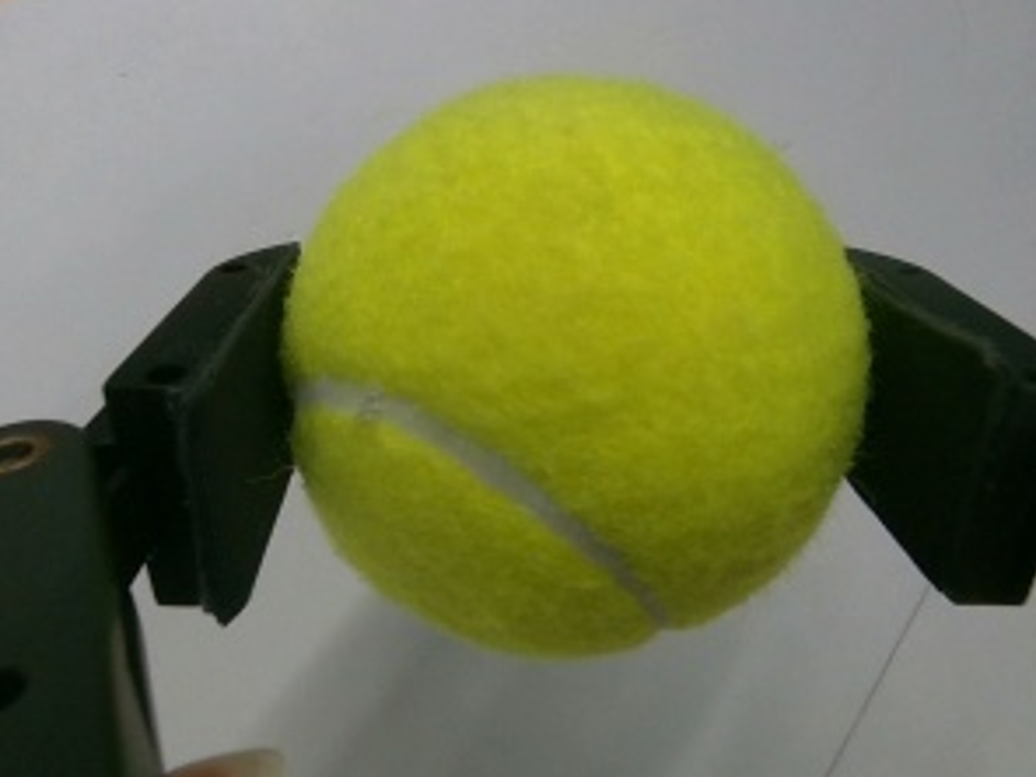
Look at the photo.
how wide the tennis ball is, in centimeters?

6.6 centimeters

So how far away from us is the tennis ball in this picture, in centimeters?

7.2 centimeters

